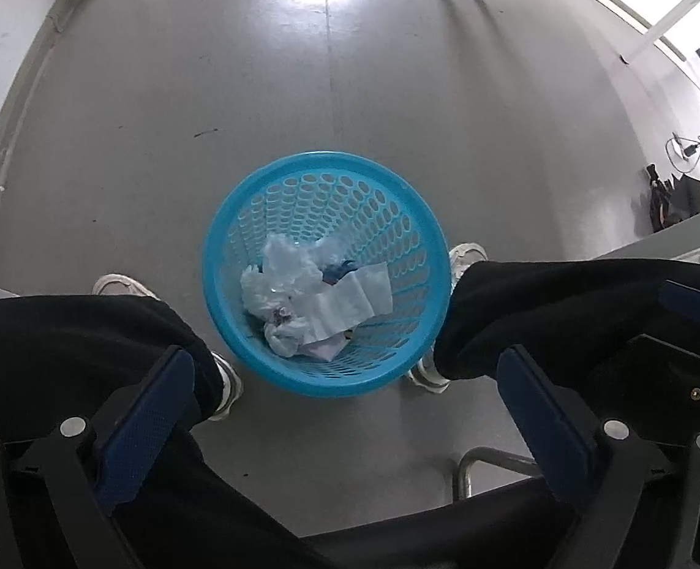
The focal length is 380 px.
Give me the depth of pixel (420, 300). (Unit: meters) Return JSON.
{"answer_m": 0.444}
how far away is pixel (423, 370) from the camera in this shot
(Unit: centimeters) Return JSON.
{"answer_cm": 59.6}
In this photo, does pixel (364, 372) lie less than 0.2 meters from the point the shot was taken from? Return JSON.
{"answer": false}
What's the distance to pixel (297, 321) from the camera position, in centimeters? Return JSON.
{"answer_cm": 52.1}
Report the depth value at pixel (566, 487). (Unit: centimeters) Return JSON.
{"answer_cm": 7.0}
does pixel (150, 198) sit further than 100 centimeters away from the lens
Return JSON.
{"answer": false}
